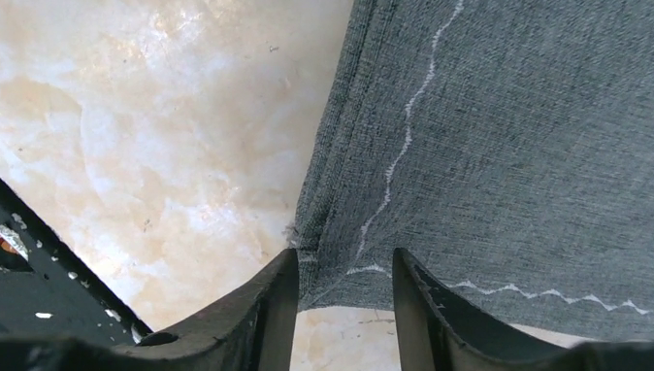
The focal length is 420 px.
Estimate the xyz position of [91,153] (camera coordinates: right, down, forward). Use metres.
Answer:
(-0.084, -0.011, 0.155)

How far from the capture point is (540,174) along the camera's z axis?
0.171m

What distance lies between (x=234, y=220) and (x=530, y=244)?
13.0cm

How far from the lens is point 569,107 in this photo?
159 millimetres

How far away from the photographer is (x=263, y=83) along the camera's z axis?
0.149 m

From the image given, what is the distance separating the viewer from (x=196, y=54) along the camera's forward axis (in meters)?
0.144

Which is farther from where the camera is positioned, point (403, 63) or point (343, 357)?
point (343, 357)

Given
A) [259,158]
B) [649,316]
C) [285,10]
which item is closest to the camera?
[285,10]

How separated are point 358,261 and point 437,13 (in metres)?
0.100

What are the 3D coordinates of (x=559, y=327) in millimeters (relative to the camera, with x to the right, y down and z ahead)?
(117, 71, 200)

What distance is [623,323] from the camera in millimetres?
203

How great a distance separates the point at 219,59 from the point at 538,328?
0.192 meters

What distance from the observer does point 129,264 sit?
6.91 inches

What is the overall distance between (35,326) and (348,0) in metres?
0.182

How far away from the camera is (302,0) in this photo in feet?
0.456

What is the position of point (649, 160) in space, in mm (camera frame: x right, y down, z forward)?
(140, -11, 172)

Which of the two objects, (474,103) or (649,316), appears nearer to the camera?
(474,103)

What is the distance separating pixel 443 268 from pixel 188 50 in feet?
0.437

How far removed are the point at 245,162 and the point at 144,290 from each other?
0.242 ft

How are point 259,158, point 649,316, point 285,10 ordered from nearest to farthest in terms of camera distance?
point 285,10 → point 259,158 → point 649,316

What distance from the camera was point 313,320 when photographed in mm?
196

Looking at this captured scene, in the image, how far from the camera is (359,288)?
181mm
